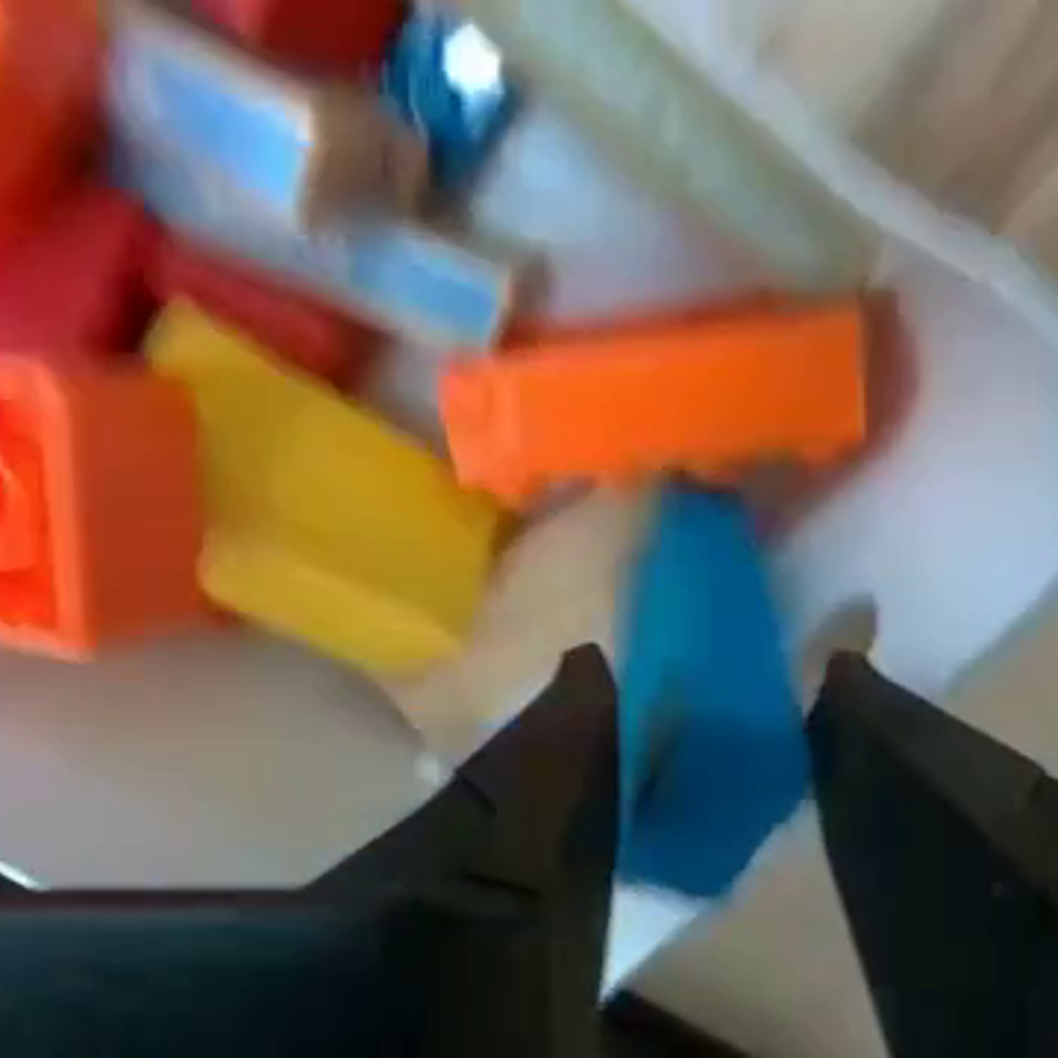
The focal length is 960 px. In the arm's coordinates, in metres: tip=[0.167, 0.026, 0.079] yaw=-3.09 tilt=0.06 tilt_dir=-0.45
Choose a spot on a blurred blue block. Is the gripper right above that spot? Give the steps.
Blurred blue block: at (709, 683)
Where the gripper would land: (710, 703)
Offset right in the image ≈ -0.001 m
Offset up in the image ≈ 0.004 m
Image right, in the arm's axes = (cos(yaw), sin(yaw)) = (cos(-3.09), sin(-3.09)) = (-0.999, -0.052)
Image up, in the arm's axes = (-sin(yaw), cos(yaw)) = (0.052, -0.999)
Move = offset right × image right + offset up × image up = -0.001 × (-0.999, -0.052) + 0.004 × (0.052, -0.999) = (0.001, -0.004) m
Target = tip + move = (0.167, 0.026) + (0.001, -0.004) = (0.168, 0.022) m
Length of the move = √(0.001² + (-0.004)²) = 0.004 m
Lined up (within 0.02 m)? 0.004 < 0.02, so yes
